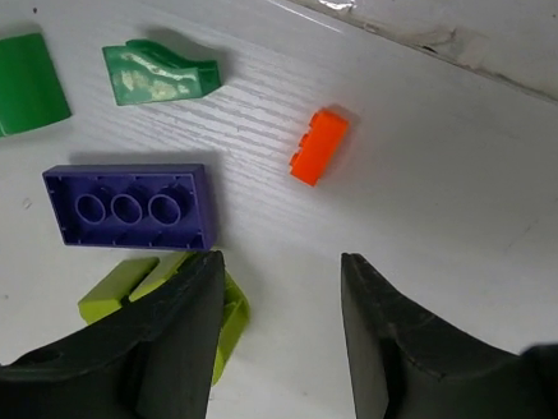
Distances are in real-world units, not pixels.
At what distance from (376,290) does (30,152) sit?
161 mm

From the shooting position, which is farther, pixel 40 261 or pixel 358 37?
pixel 40 261

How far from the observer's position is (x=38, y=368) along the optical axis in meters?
0.07

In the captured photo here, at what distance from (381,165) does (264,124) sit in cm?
4.2

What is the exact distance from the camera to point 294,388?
221 mm

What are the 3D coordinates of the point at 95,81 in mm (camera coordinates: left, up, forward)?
(67, 47, 184)

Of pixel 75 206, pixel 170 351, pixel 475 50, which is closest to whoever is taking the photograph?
pixel 170 351

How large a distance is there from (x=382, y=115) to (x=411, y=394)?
0.12 metres

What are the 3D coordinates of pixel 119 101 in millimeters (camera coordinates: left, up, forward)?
(52, 36, 166)

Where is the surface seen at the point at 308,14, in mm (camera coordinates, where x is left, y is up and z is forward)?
(-9, 60, 153)

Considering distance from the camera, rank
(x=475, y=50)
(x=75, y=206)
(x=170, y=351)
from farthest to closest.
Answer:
1. (x=75, y=206)
2. (x=475, y=50)
3. (x=170, y=351)

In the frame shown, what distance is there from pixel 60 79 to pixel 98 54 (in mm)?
20

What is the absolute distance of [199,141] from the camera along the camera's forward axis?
0.18 meters

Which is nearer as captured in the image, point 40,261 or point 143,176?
point 143,176

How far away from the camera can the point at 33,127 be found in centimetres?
18.4

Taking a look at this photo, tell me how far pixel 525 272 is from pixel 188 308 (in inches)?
4.81

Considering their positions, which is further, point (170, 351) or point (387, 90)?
point (387, 90)

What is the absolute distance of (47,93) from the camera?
0.18 meters

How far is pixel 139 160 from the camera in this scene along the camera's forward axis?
0.633 feet

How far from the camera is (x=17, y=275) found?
0.24m

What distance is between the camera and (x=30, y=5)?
17.8cm

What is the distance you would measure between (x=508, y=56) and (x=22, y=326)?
0.809 ft

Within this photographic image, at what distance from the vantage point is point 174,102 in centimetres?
17.8
